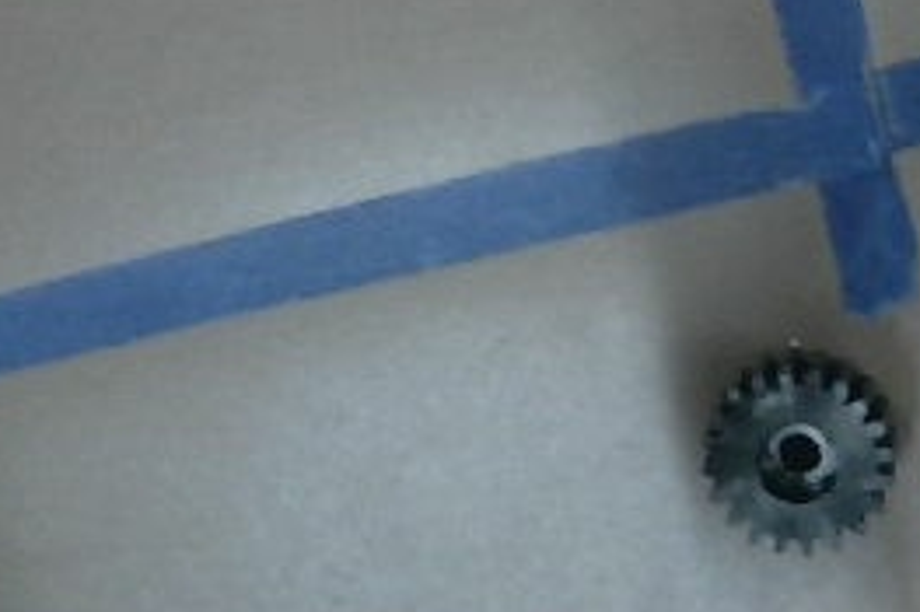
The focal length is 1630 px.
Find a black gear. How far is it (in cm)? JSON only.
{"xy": [802, 452], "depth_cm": 19.1}
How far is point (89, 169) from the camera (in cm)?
20.3
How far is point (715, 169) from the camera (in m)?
0.192
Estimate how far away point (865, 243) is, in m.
0.191
